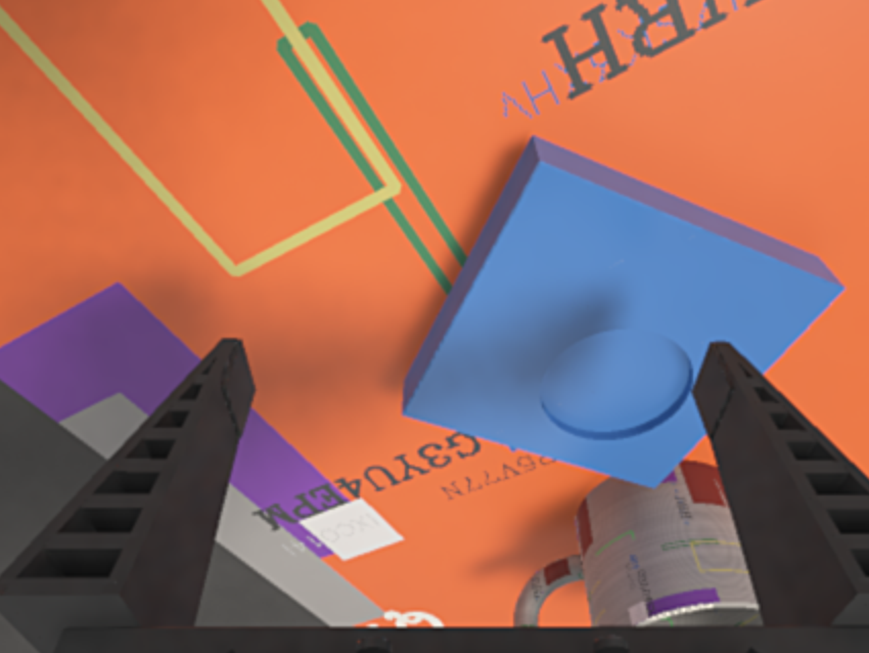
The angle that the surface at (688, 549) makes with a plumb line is 1°.
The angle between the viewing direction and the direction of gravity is 38°.
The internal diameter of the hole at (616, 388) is 5 cm.
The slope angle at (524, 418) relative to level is 0°.
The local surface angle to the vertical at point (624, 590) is 1°.
